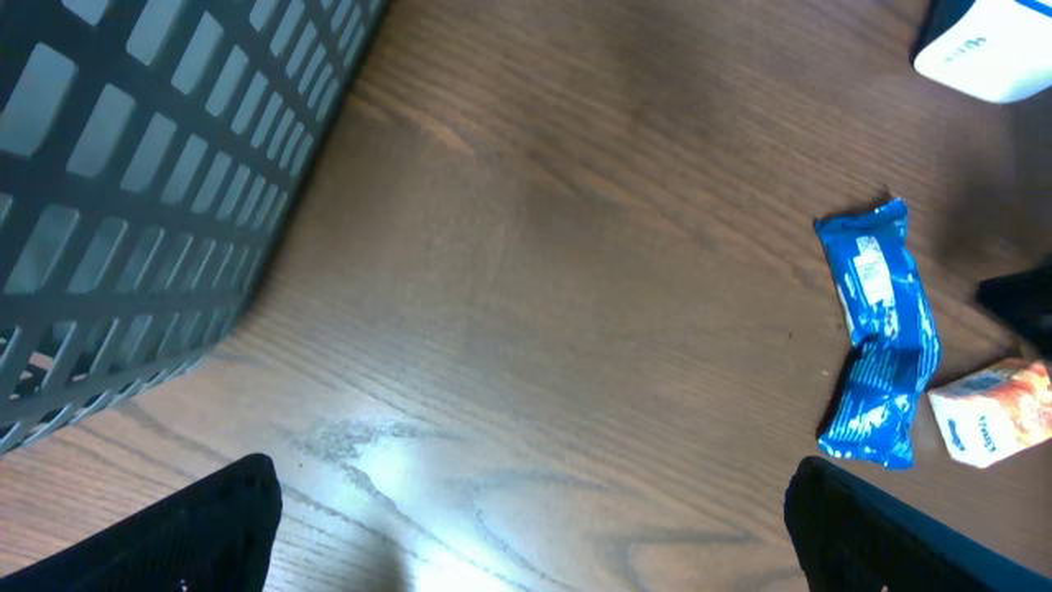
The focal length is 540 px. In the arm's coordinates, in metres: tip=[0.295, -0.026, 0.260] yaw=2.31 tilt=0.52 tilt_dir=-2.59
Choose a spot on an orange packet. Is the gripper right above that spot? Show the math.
Orange packet: at (995, 410)
Where the gripper would land: (484, 365)
Offset right in the picture ≈ 0.352 m
Offset up in the picture ≈ -0.026 m
Picture right, in the arm's axes = (cos(yaw), sin(yaw)) = (cos(2.31), sin(2.31)) = (-0.674, 0.739)
Picture up, in the arm's axes = (-sin(yaw), cos(yaw)) = (-0.739, -0.674)
Move = offset right × picture right + offset up × picture up = 0.352 × (-0.674, 0.739) + (-0.026) × (-0.739, -0.674) = (-0.218, 0.278) m
New position = tip + move = (0.295, -0.026) + (-0.218, 0.278) = (0.077, 0.252) m
Distance to move = √((-0.218)² + 0.278²) = 0.353 m
Lined up (within 0.02 m)? 0.353 ≥ 0.02, so no
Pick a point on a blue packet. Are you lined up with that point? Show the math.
Blue packet: at (878, 336)
Where the gripper would land: (484, 365)
Offset right in the picture ≈ 0.281 m
Offset up in the picture ≈ 0.024 m
Picture right, in the arm's axes = (cos(yaw), sin(yaw)) = (cos(2.31), sin(2.31)) = (-0.674, 0.739)
Picture up, in the arm's axes = (-sin(yaw), cos(yaw)) = (-0.739, -0.674)
Move = offset right × picture right + offset up × picture up = 0.281 × (-0.674, 0.739) + 0.024 × (-0.739, -0.674) = (-0.207, 0.191) m
New position = tip + move = (0.295, -0.026) + (-0.207, 0.191) = (0.088, 0.165) m
Distance to move = √((-0.207)² + 0.191²) = 0.282 m
Lined up (within 0.02 m)? 0.282 ≥ 0.02, so no
